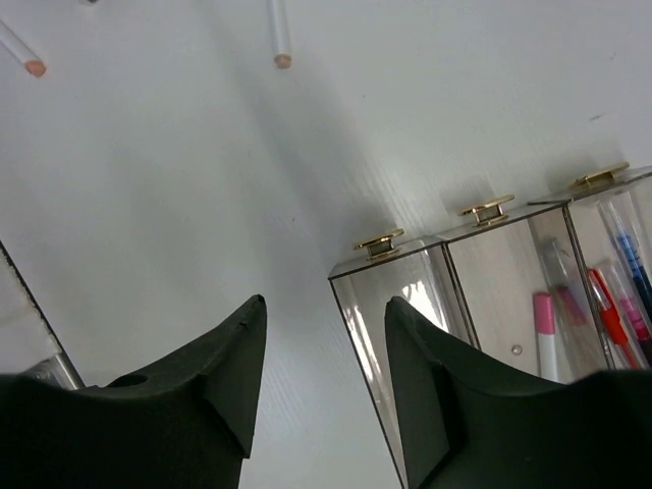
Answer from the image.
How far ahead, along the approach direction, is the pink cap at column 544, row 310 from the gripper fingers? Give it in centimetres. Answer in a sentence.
To be level with the pink cap at column 544, row 310, the gripper must still advance 8.6 centimetres.
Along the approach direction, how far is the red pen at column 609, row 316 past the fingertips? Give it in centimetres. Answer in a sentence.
The axial distance from the jaws to the red pen at column 609, row 316 is 8.0 centimetres.
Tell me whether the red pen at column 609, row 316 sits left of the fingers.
Nope
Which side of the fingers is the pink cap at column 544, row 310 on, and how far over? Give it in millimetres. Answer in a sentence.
The TCP must translate sideways to align with the pink cap at column 544, row 310, by 169 millimetres right.
